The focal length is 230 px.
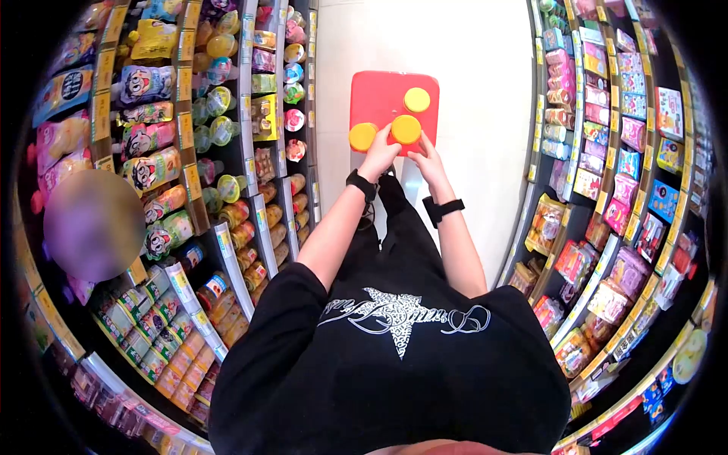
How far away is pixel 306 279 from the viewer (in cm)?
29.4

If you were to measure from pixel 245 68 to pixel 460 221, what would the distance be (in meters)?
0.74

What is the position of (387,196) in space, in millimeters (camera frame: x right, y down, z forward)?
(93, -162, 1184)

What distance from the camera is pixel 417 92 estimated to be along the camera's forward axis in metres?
0.51

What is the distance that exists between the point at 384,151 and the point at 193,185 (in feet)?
1.44

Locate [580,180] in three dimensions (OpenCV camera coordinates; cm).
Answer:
(96.4, -22.1, 71.6)

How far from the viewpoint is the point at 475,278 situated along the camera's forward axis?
36.5 centimetres

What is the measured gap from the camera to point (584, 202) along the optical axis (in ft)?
2.51

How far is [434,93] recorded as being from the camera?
2.021 ft

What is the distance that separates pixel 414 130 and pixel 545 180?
1041 mm

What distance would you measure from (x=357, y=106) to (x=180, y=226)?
2.043 ft

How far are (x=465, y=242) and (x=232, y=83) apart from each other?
77.1 cm

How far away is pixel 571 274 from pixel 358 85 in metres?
1.24

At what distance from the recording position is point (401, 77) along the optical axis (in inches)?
24.70

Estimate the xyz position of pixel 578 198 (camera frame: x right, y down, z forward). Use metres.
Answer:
(1.011, -0.143, 0.778)

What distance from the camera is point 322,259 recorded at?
0.34 m

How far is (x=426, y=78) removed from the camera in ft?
2.01

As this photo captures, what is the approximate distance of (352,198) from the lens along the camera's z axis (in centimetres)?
37.9
